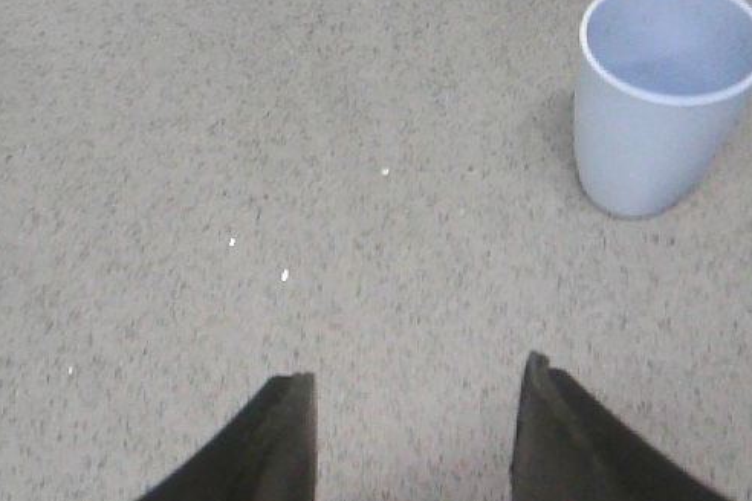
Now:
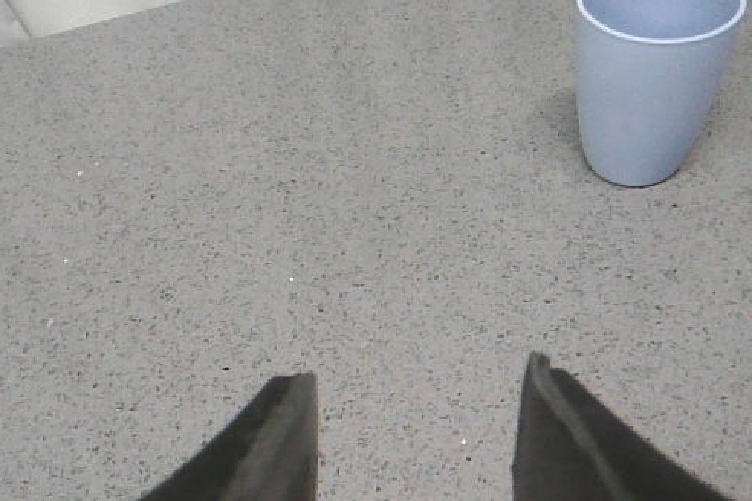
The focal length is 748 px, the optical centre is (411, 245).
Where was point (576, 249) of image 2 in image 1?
[567, 291]
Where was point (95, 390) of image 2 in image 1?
[58, 447]
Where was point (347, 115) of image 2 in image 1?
[324, 114]
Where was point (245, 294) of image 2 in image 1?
[215, 335]
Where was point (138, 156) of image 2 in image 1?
[95, 159]
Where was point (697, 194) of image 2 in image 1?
[697, 229]
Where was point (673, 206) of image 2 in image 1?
[670, 243]
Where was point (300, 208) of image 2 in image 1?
[273, 231]
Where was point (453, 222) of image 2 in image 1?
[437, 254]
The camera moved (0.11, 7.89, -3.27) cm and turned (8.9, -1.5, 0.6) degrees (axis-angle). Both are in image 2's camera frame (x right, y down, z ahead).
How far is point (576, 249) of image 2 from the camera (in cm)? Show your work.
Match in image 1: (567, 291)
Lens distortion: small
Corrected for the turn = (567, 291) rotated by (-8.9, 1.5, -0.6) degrees = (592, 409)
Shift in y = 409 - 249 = 160 px
Pixels from centre = 409 - 245 = 164 px
Depth = (focal length * move down - pixels from centre * move ahead) / shift = (748 * 7.89 - 164 * (-3.27)) / 160 = (5901.72 - (-536.28)) / 160 = 6438 / 160 = 40.2 cm
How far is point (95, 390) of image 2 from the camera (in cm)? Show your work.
Match in image 1: (58, 447)
Lens distortion: small
Corrected for the turn = (58, 447) rotated by (-8.9, 1.5, -0.6) degrees = (65, 579)
Shift in y = 579 - 390 = 189 px
Pixels from centre = 579 - 245 = 334 px
Depth = (focal length * move down - pixels from centre * move ahead) / shift = (748 * 7.89 - 334 * (-3.27)) / 189 = (5901.72 - (-1092.18)) / 189 = 6993.9 / 189 = 37.0 cm
